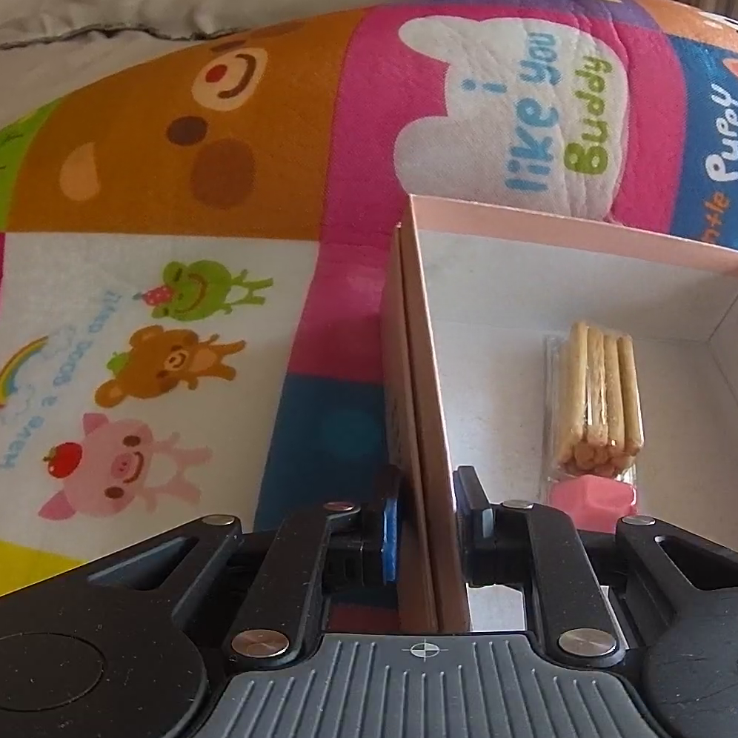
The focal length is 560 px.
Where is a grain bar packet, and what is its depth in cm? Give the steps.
Position in the image: (591, 382)
Edge pixels: (546, 401), (639, 401)
Size in pixels = 639 - 546 = 93 px
Real size ≈ 3.9 cm
Distance = focal length * real size / size in pixels = 560 * 3.9 / 93 = 23.5 cm
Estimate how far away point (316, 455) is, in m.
0.205
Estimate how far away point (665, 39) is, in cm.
30.3
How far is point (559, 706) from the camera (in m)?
0.050
